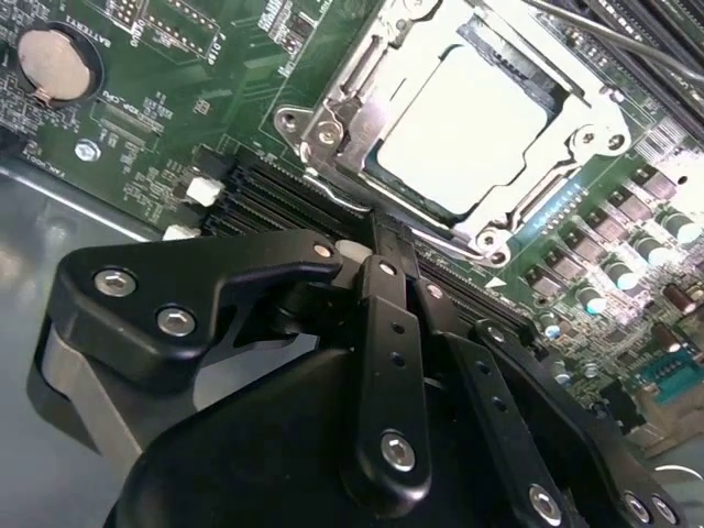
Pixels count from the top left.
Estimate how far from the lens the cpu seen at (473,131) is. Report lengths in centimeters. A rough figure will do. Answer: 14 centimeters
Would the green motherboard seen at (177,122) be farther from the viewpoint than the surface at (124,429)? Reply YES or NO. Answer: YES
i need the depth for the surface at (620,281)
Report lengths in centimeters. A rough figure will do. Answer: 17 centimeters
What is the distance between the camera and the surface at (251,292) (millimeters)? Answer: 96 millimeters
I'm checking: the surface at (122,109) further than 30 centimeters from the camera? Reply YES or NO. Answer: NO
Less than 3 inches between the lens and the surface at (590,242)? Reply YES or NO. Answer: NO
